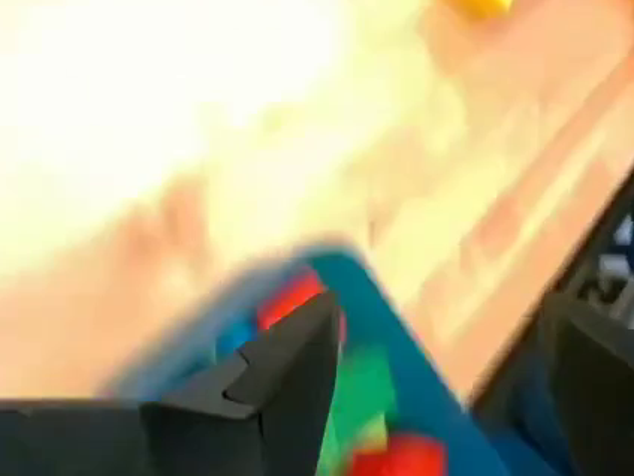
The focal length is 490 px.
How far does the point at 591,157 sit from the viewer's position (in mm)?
402

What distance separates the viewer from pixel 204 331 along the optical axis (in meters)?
0.20

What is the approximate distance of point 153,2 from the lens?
0.755 ft

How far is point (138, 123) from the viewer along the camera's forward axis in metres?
0.23

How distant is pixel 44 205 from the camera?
211 millimetres

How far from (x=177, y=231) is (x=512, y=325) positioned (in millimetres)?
250

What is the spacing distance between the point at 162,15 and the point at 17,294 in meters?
0.14

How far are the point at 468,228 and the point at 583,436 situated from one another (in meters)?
0.26

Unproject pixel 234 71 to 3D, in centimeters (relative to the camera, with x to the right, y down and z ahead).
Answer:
(-4.1, -8.4, 24.9)

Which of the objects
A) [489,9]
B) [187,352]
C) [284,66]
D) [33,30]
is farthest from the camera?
[489,9]

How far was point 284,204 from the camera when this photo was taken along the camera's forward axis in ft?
0.86

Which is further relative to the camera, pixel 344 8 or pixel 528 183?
pixel 528 183

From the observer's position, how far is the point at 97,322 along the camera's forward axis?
220mm

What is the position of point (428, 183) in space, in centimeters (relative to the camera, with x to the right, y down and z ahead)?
(7.3, -3.6, 31.0)

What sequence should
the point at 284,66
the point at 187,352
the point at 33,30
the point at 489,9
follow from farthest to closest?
the point at 489,9 > the point at 284,66 > the point at 33,30 > the point at 187,352

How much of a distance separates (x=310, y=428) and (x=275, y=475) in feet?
0.05

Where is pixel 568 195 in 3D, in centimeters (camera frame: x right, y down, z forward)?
(21.4, -3.6, 38.6)

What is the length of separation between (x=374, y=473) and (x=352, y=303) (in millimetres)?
89

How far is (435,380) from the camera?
23.0 centimetres

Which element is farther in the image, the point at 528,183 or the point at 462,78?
the point at 528,183

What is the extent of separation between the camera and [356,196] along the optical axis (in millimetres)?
283

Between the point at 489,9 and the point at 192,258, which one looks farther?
the point at 489,9

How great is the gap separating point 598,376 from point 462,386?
0.887 feet
